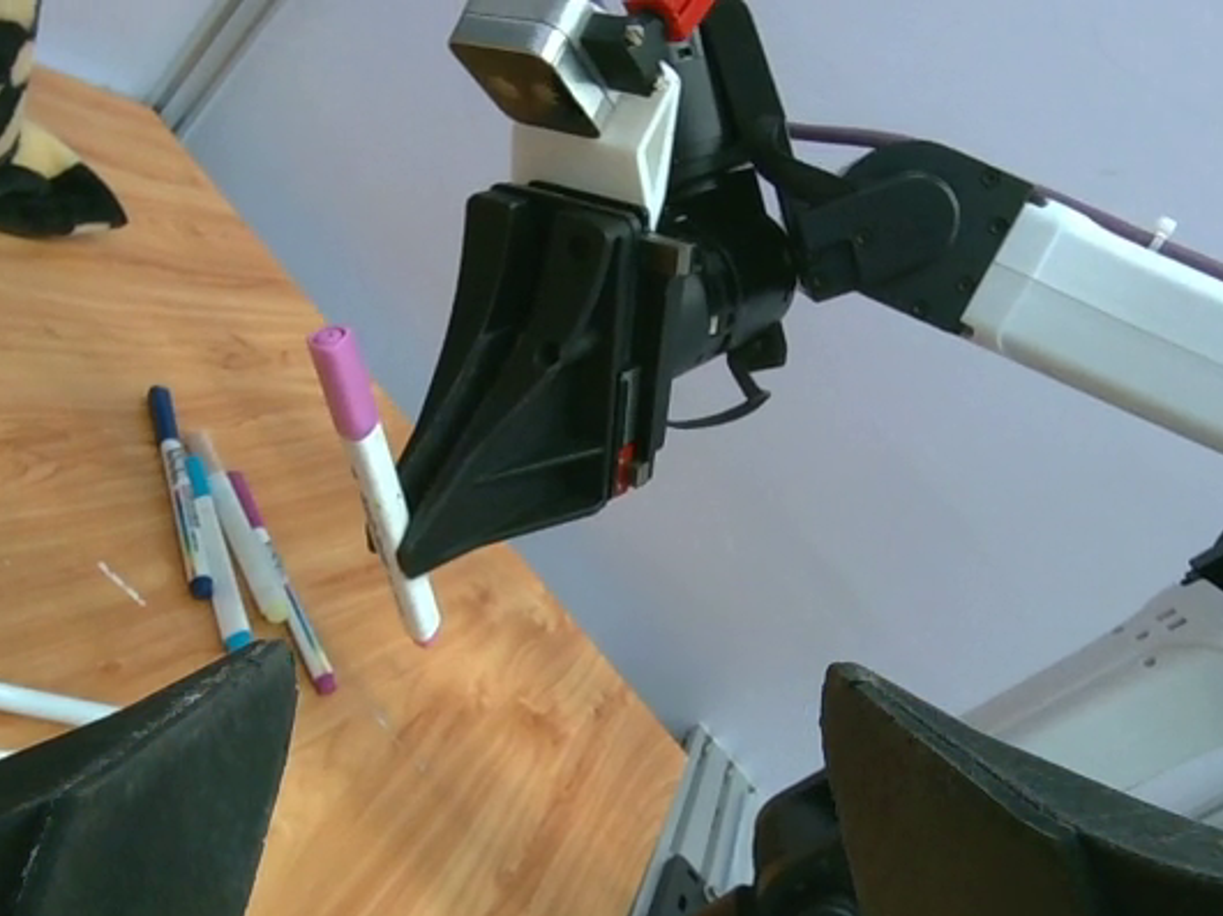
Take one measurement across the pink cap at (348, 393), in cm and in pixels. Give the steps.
True span ≈ 3.1 cm
Endpoints: (328, 328), (363, 437)
Span in pixels = √((363 - 328)² + (437 - 328)²) = 114 px
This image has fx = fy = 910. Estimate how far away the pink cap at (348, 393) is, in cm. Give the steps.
Distance from the camera = focal length · true span / span in pixels = 910 · 3.1 / 114 = 24.7 cm
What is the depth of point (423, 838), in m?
0.434
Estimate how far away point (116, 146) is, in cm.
65.8
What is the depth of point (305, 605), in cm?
48.0
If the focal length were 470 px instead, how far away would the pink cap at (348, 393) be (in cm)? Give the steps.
Distance from the camera = focal length · true span / span in pixels = 470 · 3.1 / 114 = 12.8 cm
